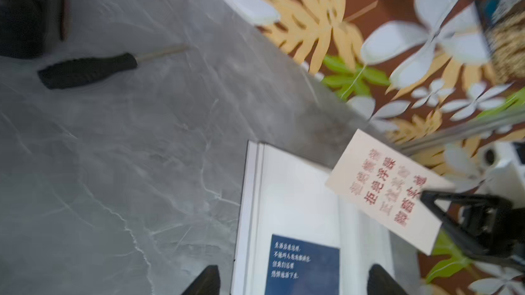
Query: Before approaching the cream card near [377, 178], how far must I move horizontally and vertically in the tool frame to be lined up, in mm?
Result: 111mm right, 59mm down
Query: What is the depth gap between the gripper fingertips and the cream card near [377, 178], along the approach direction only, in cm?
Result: 17.5cm
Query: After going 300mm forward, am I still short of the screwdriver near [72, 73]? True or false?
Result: false
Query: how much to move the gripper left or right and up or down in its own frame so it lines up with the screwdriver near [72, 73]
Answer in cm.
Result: 19.1cm left, 6.7cm up
